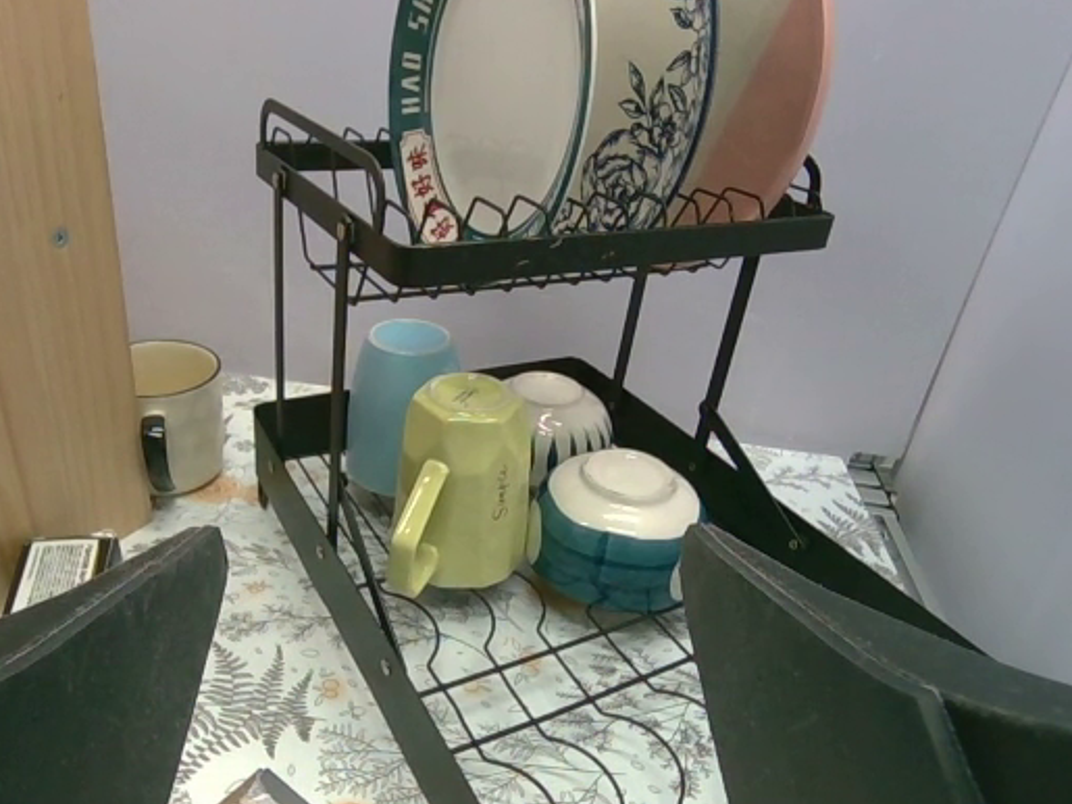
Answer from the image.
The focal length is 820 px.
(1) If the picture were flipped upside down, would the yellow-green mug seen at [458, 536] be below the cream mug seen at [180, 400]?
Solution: no
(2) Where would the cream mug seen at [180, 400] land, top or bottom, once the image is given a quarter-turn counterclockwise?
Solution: bottom
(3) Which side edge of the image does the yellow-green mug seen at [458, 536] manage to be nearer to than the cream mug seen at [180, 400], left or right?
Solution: right
